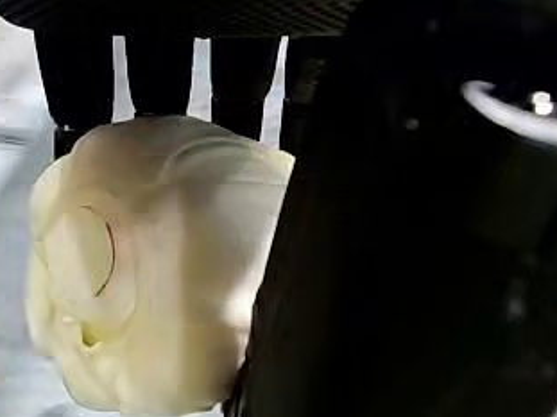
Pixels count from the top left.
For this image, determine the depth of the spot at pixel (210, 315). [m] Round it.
0.09 m
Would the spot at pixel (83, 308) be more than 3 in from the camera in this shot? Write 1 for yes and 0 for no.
1
